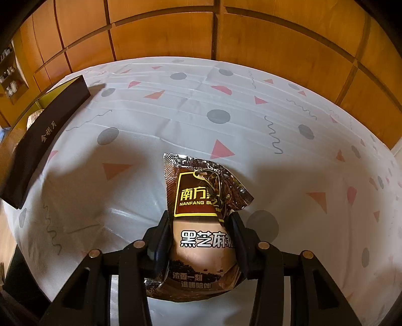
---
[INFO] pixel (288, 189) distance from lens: 5.4in
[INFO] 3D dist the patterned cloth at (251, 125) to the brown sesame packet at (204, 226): 5.6in
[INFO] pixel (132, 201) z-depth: 4.8in
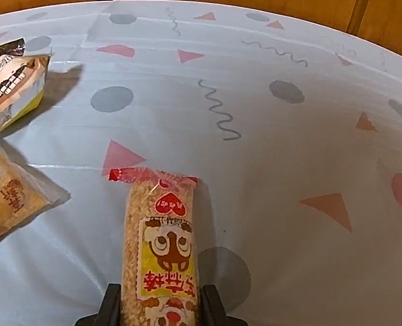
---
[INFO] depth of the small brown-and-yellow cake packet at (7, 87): 6.5in
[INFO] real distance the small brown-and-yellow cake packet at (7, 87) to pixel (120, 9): 8.3in
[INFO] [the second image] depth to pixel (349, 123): 8.6in
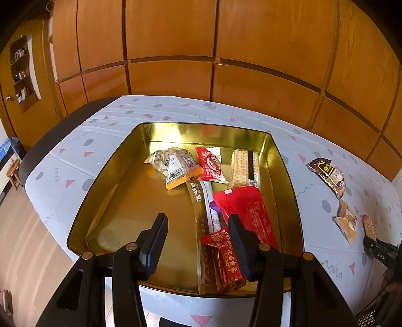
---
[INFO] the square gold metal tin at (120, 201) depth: 8.8in
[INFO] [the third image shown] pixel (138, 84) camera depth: 21.6in
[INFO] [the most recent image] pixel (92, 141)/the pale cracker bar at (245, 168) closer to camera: the pale cracker bar at (245, 168)
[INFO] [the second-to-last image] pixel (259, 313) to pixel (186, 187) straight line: 2.5in
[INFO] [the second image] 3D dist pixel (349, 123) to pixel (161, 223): 7.2in
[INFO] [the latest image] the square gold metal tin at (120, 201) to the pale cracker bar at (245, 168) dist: 8.3in
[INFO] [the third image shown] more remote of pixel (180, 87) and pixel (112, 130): pixel (180, 87)
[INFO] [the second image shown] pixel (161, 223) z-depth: 4.3in
